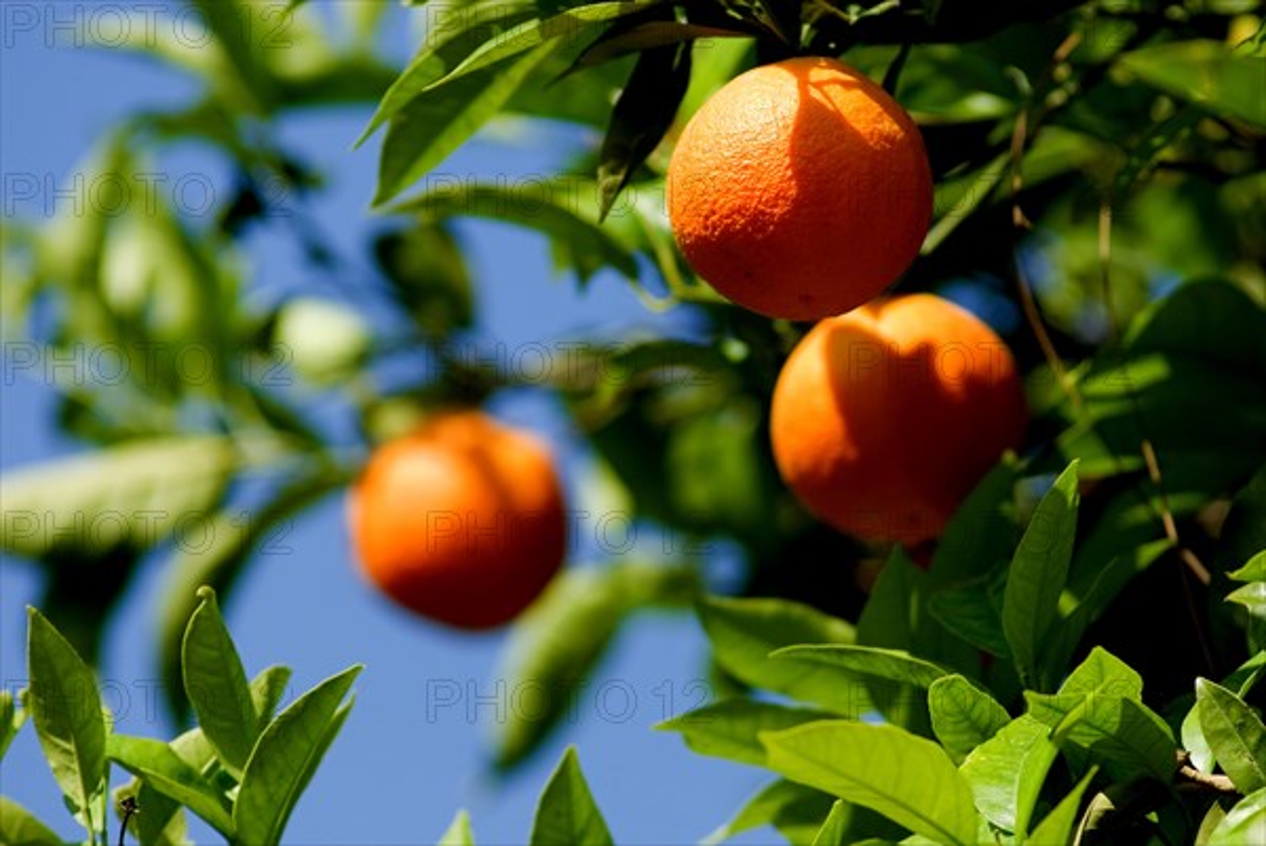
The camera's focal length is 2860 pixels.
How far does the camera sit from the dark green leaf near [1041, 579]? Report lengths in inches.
Maybe 28.9in.

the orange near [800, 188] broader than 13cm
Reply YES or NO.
NO

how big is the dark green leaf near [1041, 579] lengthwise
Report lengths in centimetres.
I'd put the dark green leaf near [1041, 579] at 5.7cm.

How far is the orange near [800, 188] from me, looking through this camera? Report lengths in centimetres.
Close to 73.7cm.

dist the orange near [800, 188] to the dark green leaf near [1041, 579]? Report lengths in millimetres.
Straight line: 118mm.

